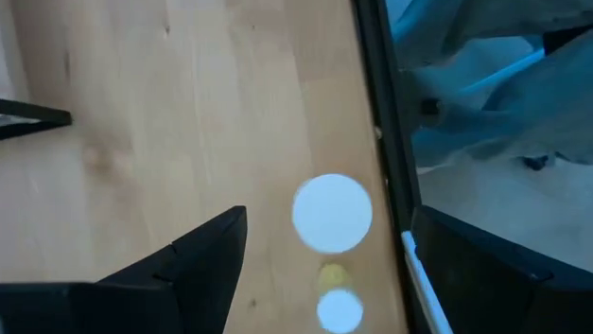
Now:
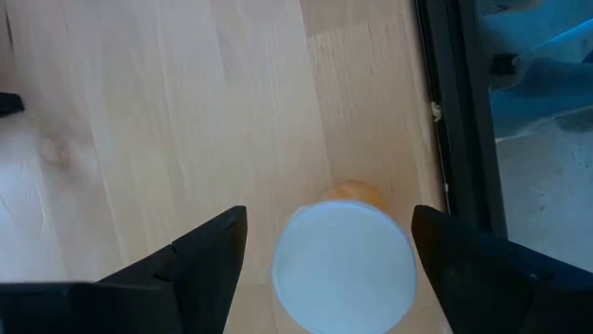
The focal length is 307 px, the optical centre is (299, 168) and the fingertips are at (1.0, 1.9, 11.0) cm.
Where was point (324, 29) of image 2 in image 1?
[310, 79]
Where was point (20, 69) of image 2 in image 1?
[74, 93]
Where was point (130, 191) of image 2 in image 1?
[161, 190]
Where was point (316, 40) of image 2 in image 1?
[305, 85]
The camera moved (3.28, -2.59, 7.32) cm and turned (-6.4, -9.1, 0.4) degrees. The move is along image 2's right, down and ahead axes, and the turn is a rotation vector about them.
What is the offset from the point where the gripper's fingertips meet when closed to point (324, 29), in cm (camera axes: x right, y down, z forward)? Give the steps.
Match in image 1: (310, 79)
Lens distortion: small
Corrected for the turn = (310, 79) rotated by (6.4, 9.1, -0.4) degrees = (360, 38)
Parallax in x = 360 - 324 = 36 px
Pixels from centre = 360 - 299 = 61 px
Depth = (focal length * move right - pixels from centre * move ahead) / parallax = (307 * 3.28 - 61 * 7.32) / 36 = (1006.96 - 446.52) / 36 = 560.44 / 36 = 15.6 cm
Right of the camera = (x - centre x) * depth / focal length = (324 - 299) * 15.6 / 307 = 1.3 cm
Down from the camera = (y - centre y) * depth / focal length = (29 - 168) * 15.6 / 307 = -7.1 cm
Offset = (right, down, depth) - fingertips = (1.3, -7.1, 15.6) - (1.0, 1.9, 11.0) = (0.3, -9.0, 4.6) cm
Is that point where the fingertips would close? no
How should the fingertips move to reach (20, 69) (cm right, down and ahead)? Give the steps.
Match in image 1: (74, 93)
Lens distortion: small
Corrected for the turn = (74, 93) rotated by (6.4, 9.1, -0.4) degrees = (135, 66)
Parallax in x = 135 - 20 = 115 px
Pixels from centre = 135 - 299 = -164 px
Depth = (focal length * move right - pixels from centre * move ahead) / parallax = (307 * 3.28 - (-164) * 7.32) / 115 = (1006.96 - (-1200.48)) / 115 = 2207.44 / 115 = 19.2 cm
Right of the camera: about -17.7 cm
Down from the camera: about -6.3 cm
Offset = (right, down, depth) - fingertips = (-17.7, -6.3, 19.2) - (1.0, 1.9, 11.0) = (-18.7, -8.2, 8.2) cm
Is that point where the fingertips would close? no
